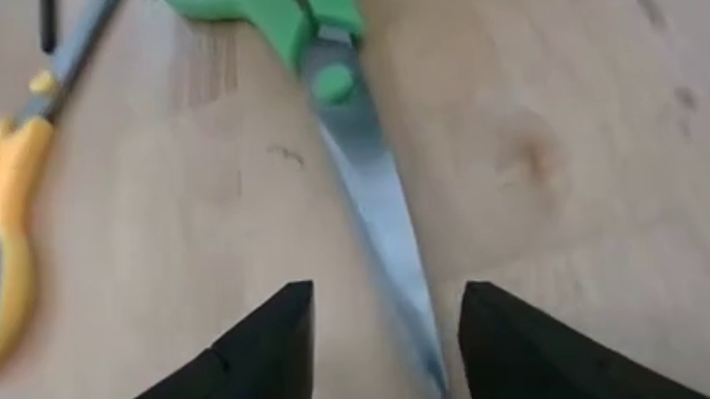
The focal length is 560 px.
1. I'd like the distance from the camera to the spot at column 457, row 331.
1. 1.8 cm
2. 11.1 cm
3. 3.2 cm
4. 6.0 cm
2
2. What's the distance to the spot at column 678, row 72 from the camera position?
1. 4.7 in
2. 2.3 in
1
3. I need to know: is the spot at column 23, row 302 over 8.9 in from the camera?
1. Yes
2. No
2
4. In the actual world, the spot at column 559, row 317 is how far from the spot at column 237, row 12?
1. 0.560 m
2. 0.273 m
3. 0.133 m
3
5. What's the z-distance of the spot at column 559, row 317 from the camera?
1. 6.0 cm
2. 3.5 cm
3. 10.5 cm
3
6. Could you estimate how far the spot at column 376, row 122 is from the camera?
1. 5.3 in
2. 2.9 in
1
